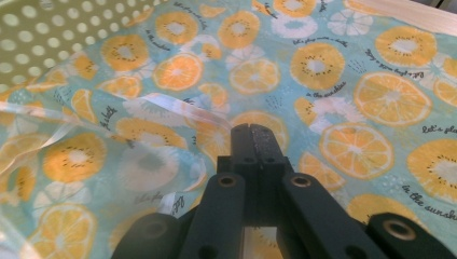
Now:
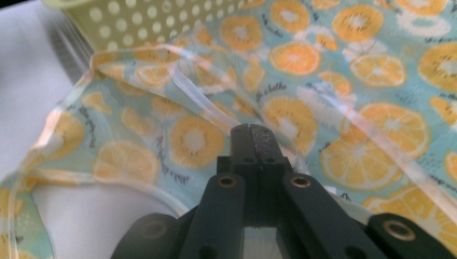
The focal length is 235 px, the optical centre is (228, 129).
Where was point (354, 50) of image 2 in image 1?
[236, 57]
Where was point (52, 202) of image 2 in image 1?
out of view
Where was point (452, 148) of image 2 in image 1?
[306, 148]
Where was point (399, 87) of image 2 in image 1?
[270, 92]
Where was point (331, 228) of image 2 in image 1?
on the gripper
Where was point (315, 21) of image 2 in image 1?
[203, 30]
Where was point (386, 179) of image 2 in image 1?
hidden
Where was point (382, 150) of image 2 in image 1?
hidden
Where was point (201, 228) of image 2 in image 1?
on the gripper
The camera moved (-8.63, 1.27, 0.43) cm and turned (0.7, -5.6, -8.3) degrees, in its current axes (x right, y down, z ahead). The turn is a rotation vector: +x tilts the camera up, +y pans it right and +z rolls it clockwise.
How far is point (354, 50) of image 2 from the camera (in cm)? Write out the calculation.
Match in image 1: (236, 57)
Lens distortion: small
Corrected for the turn = (236, 57) rotated by (-0.7, 5.6, 8.3) degrees = (269, 63)
Parallax in x = 269 - 354 = -85 px
Pixels from centre = 269 - 228 = 41 px
Depth = (focal length · move right - pixels from centre · move ahead) / parallax = (235 · (-8.63) - 41 · 0.43) / (-85) = (-2028.05 - 17.63) / (-85) = -2045.68 / (-85) = 24.1 cm
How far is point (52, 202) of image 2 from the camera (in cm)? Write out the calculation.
Match in image 1: out of view, so can't triangulate
Depth by eye ≈ 16.3 cm
